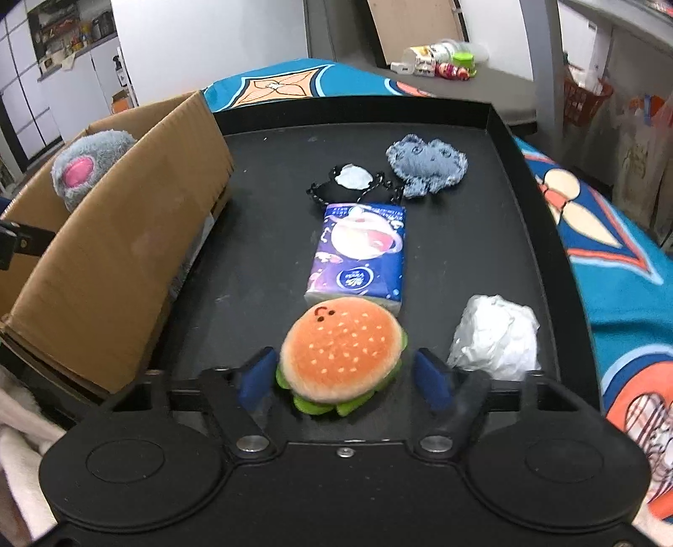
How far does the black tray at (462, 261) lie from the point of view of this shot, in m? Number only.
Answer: 0.193
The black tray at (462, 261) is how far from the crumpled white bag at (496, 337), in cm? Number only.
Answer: 7.3
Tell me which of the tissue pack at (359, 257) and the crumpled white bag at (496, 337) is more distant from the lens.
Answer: tissue pack
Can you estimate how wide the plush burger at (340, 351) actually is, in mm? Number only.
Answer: 52
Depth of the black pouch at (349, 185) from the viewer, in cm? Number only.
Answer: 21.7
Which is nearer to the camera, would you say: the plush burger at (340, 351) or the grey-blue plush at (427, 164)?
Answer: plush burger
